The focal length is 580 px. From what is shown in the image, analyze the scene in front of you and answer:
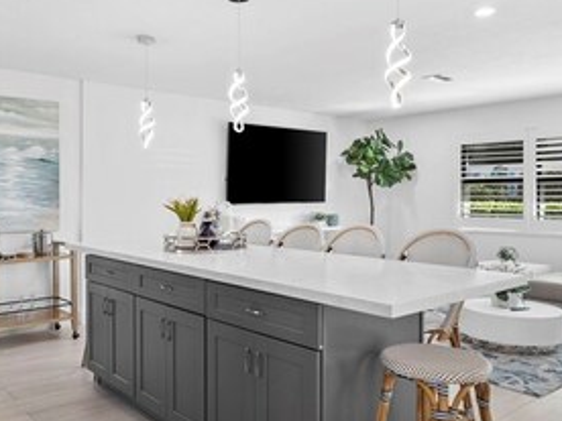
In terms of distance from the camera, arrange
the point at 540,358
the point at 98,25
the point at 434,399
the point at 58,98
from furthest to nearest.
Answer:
the point at 58,98
the point at 540,358
the point at 98,25
the point at 434,399

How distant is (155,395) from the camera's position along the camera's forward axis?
3.00 metres

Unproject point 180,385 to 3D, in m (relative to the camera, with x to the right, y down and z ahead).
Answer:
(-0.50, 0.85, 2.81)

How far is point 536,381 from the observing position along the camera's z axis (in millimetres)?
3923

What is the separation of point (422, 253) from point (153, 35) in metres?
2.35

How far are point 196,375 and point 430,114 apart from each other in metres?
5.94

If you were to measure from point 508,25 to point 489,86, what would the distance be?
2.17 metres

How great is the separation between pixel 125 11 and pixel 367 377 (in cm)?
256

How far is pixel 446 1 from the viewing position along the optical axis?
335 cm

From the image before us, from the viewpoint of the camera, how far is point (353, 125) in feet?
27.5

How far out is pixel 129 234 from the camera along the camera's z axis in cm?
592

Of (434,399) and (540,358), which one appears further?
(540,358)

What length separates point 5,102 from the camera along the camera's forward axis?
4940 millimetres

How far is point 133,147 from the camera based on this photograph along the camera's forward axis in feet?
19.3

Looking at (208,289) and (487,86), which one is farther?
(487,86)

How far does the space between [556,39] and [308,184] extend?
158 inches

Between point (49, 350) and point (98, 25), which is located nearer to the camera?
point (98, 25)

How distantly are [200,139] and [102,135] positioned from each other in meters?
1.25

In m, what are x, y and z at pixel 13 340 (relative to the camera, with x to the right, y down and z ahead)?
(-2.30, 1.12, 4.86)

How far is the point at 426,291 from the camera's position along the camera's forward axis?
2.01 m

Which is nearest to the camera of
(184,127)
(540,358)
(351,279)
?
(351,279)

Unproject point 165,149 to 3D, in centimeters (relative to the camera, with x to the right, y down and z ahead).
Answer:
(-126, -66, 621)

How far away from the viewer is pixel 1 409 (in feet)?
10.9
